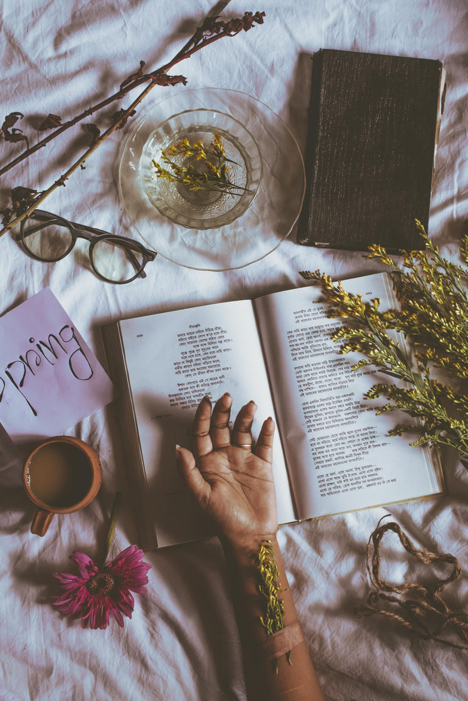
Tell me the distance between the camera and the goldenrod sprig at (270,594). A rough figure will do. Use a full sentence. From where the picture was taken, the goldenrod sprig at (270,594) is about 0.62m away.
how about the glass plate under bowl, is it farther than 1.1m from the camera no
How far away does the open book at (280,388) sit from the point where this was shot? A rough figure will do. Tell me briefly. The depth of the open book at (280,388) is 0.67m.
